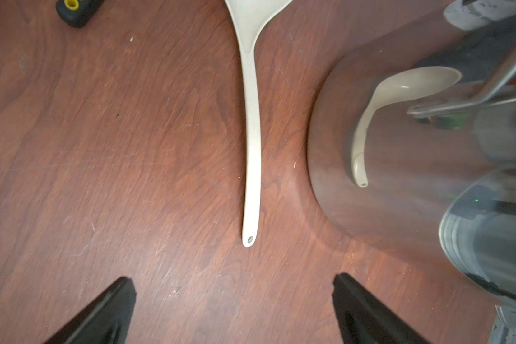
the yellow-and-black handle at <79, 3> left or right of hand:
Left
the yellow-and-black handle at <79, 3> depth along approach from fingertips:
11.7 cm
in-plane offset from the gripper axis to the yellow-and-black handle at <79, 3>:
Left by 11.1 cm and up by 11.5 cm
